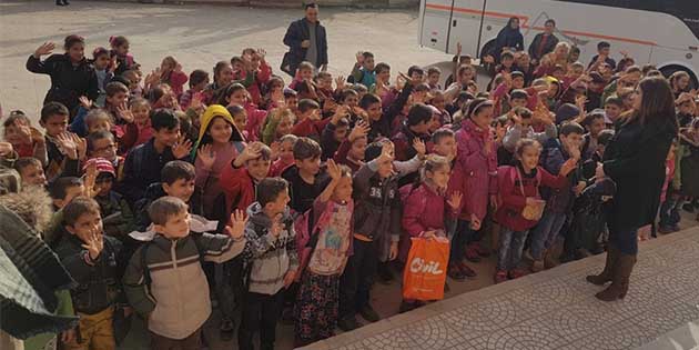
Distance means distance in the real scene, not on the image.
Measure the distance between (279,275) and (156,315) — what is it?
0.78 m

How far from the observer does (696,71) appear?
432 inches

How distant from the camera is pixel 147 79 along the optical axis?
6.80 m

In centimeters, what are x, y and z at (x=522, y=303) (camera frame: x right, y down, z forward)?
(143, 107, 474)

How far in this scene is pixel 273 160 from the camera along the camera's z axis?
462cm

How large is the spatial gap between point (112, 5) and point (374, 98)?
1841 centimetres

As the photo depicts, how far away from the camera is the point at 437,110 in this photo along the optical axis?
241 inches

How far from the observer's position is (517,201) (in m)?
4.92

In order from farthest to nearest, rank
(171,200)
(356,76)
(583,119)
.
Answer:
(356,76) → (583,119) → (171,200)

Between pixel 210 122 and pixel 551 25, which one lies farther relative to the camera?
pixel 551 25

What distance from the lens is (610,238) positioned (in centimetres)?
499

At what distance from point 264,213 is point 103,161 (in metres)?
1.29

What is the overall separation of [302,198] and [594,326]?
253cm

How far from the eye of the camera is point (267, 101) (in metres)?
6.71

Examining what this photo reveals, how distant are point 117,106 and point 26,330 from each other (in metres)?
4.46

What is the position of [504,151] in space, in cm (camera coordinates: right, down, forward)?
(150, -23, 554)

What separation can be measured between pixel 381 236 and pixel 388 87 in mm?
3266

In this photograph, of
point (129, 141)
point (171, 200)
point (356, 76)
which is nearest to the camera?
point (171, 200)

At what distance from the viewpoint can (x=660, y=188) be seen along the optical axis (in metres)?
4.76

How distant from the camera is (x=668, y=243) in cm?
610

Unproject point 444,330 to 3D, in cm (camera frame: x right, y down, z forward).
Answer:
(72, 117, 431)

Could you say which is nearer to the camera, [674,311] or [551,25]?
[674,311]

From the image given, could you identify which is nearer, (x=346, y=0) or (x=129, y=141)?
(x=129, y=141)
